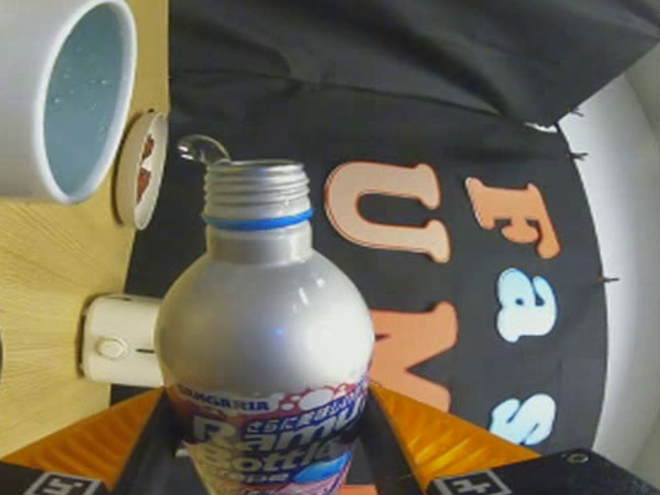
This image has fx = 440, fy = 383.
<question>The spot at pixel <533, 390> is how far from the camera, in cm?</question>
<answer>91 cm</answer>
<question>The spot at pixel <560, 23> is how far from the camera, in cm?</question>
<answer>79 cm</answer>
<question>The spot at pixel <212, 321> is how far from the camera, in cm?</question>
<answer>10 cm</answer>
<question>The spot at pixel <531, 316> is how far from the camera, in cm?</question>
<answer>96 cm</answer>
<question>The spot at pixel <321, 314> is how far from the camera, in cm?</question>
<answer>11 cm</answer>
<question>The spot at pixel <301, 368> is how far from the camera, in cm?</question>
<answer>11 cm</answer>
